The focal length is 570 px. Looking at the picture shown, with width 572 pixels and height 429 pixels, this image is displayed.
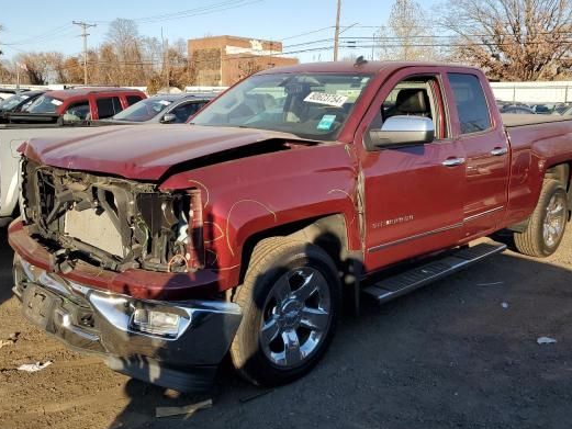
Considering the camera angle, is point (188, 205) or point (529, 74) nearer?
point (188, 205)

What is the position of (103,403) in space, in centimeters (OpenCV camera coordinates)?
(-110, 114, 348)

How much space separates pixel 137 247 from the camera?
313 centimetres

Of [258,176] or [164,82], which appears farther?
[164,82]

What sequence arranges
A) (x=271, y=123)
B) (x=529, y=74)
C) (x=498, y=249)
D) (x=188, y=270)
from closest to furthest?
(x=188, y=270), (x=271, y=123), (x=498, y=249), (x=529, y=74)

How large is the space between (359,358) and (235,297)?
1.29m

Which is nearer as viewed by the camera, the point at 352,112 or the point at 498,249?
the point at 352,112

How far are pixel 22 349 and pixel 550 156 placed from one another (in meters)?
5.33

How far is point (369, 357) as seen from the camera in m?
4.10

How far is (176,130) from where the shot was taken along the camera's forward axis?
4.06 metres

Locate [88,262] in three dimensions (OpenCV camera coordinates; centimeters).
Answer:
(-116, 28, 337)

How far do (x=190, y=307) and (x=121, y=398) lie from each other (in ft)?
3.24

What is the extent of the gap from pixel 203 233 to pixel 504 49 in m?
55.0

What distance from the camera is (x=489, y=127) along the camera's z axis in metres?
5.23

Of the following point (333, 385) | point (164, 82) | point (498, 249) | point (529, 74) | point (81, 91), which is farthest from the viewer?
point (164, 82)

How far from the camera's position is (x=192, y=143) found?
11.2 ft

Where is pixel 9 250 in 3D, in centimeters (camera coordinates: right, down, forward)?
(-325, 43, 676)

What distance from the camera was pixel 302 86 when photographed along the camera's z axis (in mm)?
4582

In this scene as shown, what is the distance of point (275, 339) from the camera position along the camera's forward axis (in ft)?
11.8

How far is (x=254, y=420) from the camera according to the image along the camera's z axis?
3299 mm

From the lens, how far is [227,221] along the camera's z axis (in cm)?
305

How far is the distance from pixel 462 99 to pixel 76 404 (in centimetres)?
388

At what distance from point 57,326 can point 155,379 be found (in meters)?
0.74
